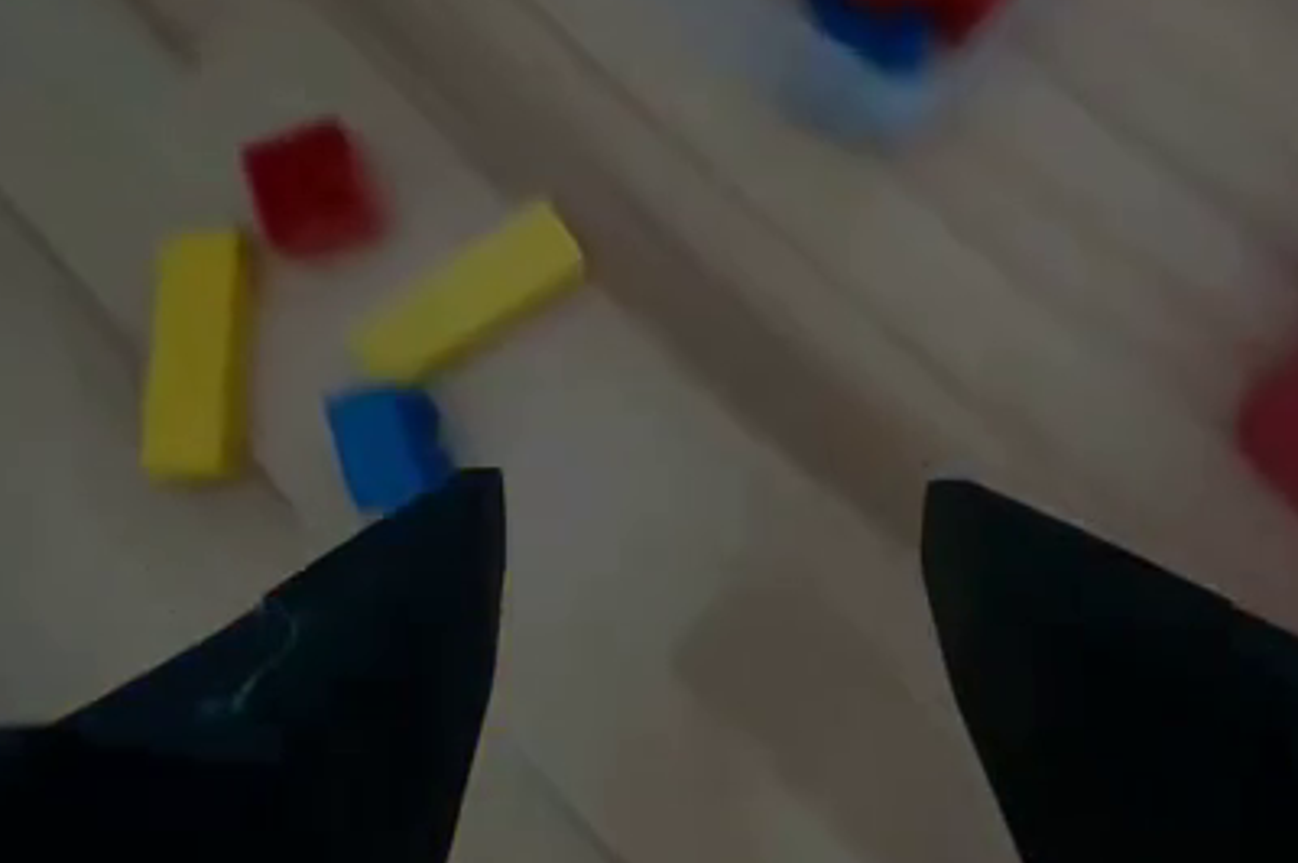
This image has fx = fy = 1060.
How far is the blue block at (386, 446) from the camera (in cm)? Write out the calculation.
Physical span ~ 2.8 cm
Edges: (338, 460), (438, 432)
Span in the image = sqrt((438 - 338)**2 + (460 - 432)**2) = 104 px
Depth = focal length * physical span / span in the image = 1060 * 2.8 / 104 = 28.5 cm
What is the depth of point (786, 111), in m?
0.328
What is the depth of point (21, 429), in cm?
32.6
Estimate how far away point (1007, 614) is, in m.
0.087
